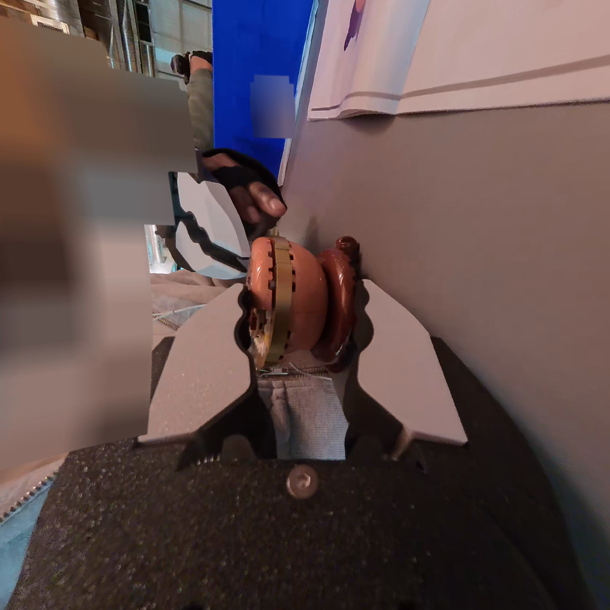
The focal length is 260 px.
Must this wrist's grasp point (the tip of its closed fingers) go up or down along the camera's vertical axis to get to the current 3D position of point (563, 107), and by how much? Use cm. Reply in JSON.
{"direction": "up", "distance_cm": 4.5}

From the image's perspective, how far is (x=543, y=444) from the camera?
7.3cm

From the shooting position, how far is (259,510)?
0.045 metres

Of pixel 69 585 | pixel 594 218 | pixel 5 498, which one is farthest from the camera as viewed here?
pixel 5 498

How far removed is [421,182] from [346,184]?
0.086 metres

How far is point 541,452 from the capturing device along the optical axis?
0.073 m

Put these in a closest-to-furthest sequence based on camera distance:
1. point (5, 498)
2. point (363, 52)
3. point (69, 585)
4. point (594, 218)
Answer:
point (69, 585) < point (594, 218) < point (363, 52) < point (5, 498)

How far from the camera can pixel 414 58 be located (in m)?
0.129

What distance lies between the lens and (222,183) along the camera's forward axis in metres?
0.184

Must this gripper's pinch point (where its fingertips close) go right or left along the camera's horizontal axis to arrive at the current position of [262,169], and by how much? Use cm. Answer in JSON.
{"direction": "left", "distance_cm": 3.5}

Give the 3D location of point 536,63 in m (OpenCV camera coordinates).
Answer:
(0.070, -0.073, 0.078)

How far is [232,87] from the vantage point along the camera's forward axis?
0.320 m

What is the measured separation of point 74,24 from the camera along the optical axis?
2.993 m

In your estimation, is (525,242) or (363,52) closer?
(525,242)

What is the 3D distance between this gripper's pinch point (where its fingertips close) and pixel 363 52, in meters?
0.146

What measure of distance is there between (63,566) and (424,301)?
0.425ft

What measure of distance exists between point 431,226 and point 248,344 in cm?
9.7

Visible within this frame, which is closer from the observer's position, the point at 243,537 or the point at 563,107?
the point at 243,537

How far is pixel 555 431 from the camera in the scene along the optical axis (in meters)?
0.071

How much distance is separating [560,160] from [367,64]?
0.421ft

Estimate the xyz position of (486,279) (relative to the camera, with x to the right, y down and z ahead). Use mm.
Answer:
(64, -9, 90)

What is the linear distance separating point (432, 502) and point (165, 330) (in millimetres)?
310

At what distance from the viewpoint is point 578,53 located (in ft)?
0.225

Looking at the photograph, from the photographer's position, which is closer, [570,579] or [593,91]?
[570,579]

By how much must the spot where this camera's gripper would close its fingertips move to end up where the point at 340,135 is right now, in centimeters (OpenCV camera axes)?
(3.1, -13.1, 6.9)

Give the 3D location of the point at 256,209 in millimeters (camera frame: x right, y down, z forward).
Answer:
(-35, -69, 186)

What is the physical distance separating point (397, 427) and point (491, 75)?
0.405 ft
